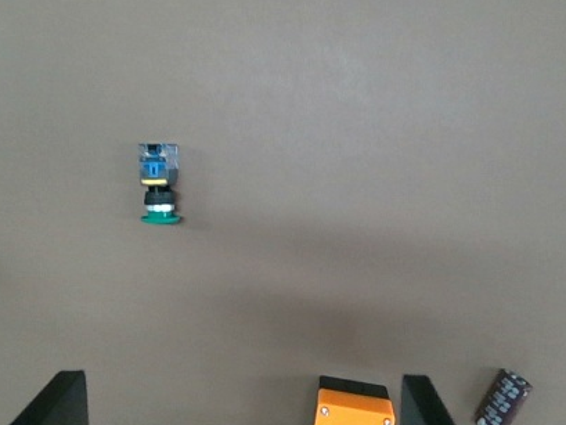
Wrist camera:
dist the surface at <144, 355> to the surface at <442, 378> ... 31.3 cm
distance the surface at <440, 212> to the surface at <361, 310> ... 12.8 cm
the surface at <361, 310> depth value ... 55.3 cm
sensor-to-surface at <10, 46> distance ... 54.5 cm
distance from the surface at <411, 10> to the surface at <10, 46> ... 40.9 cm
